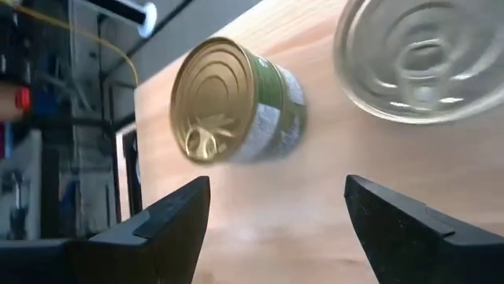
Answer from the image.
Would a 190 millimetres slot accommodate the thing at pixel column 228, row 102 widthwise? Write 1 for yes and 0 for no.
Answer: 1
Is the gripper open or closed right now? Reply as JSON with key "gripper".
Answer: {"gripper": "open"}
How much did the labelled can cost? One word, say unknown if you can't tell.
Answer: Unknown
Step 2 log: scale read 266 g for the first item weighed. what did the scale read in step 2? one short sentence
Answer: The scale read 266 g in step 2.
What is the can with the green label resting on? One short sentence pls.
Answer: It's resting on a light wooden surface.
